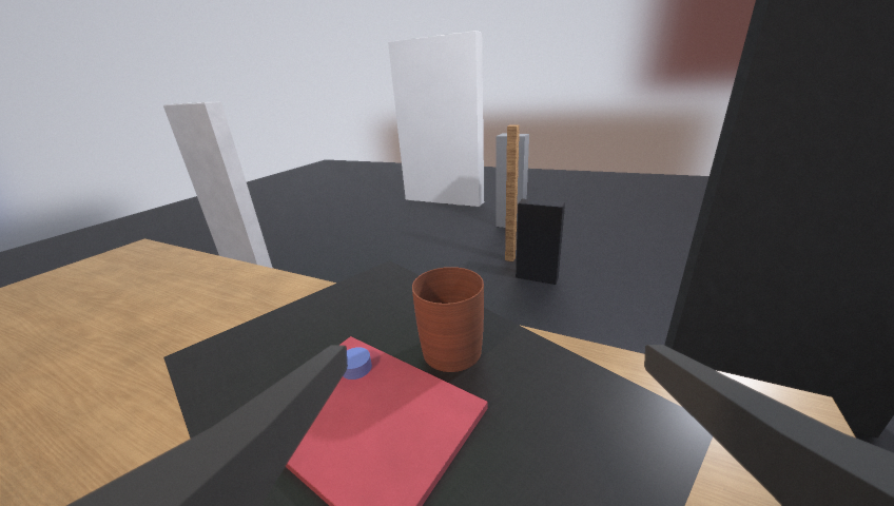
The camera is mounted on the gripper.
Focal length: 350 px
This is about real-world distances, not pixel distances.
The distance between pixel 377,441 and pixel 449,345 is 11.1 centimetres.
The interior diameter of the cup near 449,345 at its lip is 7.4 centimetres.
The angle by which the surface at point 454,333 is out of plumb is 2°.
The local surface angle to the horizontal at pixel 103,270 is 0°.
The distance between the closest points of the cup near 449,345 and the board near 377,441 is 1.5 centimetres.
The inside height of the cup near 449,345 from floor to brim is 8.8 centimetres.
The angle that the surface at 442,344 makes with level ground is 87°.
